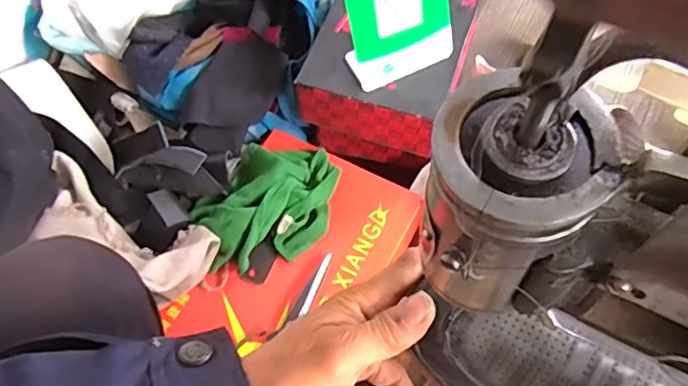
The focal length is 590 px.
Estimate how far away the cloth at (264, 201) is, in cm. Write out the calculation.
Edges: (189, 212), (329, 212)
Actual size ≈ 16.2 cm
Apparent size = 329 − 189 = 140 px
Distance = focal length × actual size / apparent size = 590 × 16.2 / 140 = 68.3 cm
